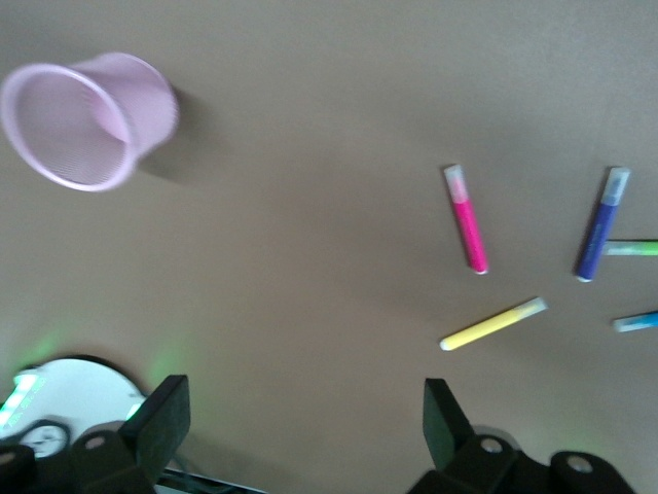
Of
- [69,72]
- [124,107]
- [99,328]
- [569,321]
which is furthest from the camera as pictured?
[99,328]

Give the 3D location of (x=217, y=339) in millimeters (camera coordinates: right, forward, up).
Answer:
(-150, 523, -115)

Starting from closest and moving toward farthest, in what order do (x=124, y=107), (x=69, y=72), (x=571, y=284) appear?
(x=69, y=72), (x=124, y=107), (x=571, y=284)

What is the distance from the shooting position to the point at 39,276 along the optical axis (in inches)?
18.77

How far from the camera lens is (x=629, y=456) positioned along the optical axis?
2.092 feet

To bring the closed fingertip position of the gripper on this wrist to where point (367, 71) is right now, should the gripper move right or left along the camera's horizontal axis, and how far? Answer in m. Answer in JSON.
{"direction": "right", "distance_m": 0.041}

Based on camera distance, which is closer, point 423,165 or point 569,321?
point 423,165

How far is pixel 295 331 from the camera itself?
51.1 centimetres

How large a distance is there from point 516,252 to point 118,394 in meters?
0.549

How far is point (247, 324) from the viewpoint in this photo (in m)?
0.507

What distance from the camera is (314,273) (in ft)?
1.510

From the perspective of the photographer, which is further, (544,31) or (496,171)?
(496,171)

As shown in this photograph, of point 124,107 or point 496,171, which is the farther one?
point 496,171

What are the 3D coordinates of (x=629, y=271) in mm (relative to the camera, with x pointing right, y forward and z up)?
(336, 445, -22)

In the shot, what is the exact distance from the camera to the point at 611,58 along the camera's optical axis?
330 millimetres

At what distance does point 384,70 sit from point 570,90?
0.537 ft

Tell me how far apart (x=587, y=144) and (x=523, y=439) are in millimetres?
475

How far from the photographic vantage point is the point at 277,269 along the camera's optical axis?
45.8 cm

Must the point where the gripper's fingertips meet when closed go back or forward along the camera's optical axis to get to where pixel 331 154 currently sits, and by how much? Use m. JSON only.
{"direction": "forward", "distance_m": 0.219}

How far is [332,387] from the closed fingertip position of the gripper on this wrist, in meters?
0.423

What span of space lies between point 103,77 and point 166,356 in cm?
37.9

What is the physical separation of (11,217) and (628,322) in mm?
725

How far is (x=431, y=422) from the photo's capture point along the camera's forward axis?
143mm

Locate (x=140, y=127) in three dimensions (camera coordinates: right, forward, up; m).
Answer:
(-0.147, 0.304, 0.095)

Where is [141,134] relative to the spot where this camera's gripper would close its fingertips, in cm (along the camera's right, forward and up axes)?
(-13.6, 14.1, 15.2)

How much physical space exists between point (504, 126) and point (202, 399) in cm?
53.8

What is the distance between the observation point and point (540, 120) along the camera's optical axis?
36.0 centimetres
